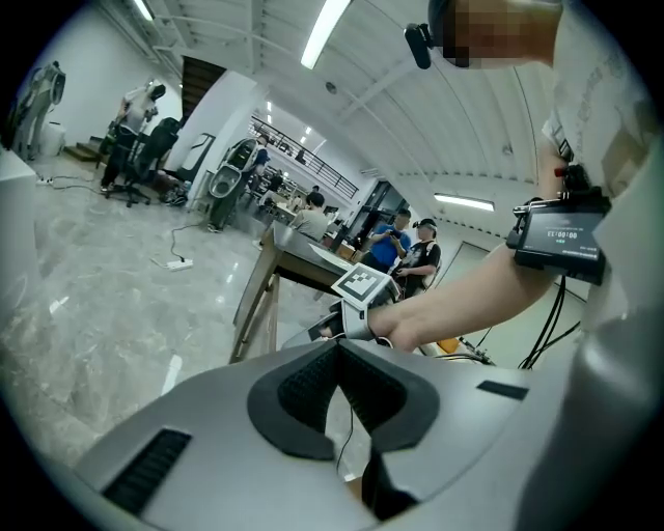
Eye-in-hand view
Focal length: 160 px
Measured from the camera, the closer of point [383, 385] and point [449, 163] is point [383, 385].
The vector from point [457, 168] to point [394, 228] has a length of one hundred sixty-nine centimetres.
Measured in 3D, the distance from point [449, 163] to point [247, 141] is three hundred seventeen centimetres.
The distance between the lens and point [433, 171] is two hundred fifty-two centimetres.
Point [383, 385] lies at a distance from point [475, 255] of about four hundred seventy-six centimetres.
